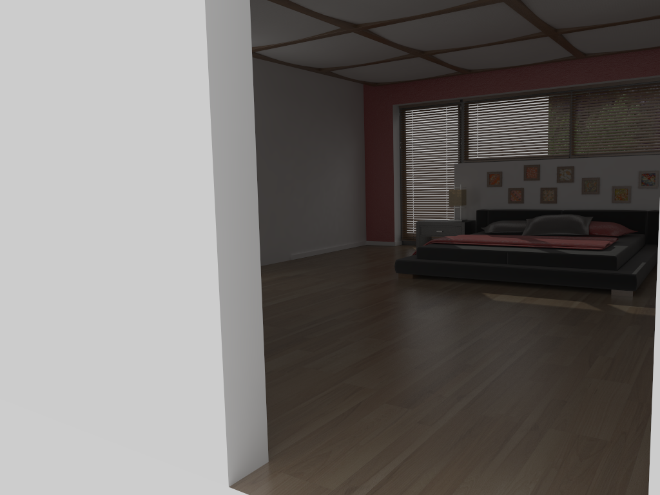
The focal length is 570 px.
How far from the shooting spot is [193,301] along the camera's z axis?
73.9 inches

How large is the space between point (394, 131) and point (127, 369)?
6993 mm

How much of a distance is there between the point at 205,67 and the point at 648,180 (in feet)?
20.8

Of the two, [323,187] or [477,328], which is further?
[323,187]

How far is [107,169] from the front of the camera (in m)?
2.06

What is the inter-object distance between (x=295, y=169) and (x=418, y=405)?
17.2ft

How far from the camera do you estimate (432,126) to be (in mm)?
8326

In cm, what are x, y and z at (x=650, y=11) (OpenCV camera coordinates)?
(270, -198, 481)

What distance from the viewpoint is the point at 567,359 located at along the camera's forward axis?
3.08m

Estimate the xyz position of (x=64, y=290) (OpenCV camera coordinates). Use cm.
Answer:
(-107, 17, 231)

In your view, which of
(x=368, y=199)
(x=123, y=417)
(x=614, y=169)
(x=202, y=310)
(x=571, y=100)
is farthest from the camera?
(x=368, y=199)

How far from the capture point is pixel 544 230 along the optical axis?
6.49m

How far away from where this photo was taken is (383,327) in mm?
3866

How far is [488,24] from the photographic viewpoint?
5074mm

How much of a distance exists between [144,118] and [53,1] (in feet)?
2.22

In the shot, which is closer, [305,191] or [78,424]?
[78,424]

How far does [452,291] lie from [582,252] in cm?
119

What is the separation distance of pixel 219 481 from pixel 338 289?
11.2 feet

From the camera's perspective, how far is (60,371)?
2395mm

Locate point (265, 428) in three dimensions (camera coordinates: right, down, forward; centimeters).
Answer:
(-23, 64, 202)

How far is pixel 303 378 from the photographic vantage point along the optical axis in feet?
9.52

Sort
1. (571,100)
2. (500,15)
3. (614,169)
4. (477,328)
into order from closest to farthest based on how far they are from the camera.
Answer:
(477,328)
(500,15)
(614,169)
(571,100)

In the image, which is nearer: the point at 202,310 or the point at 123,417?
the point at 202,310
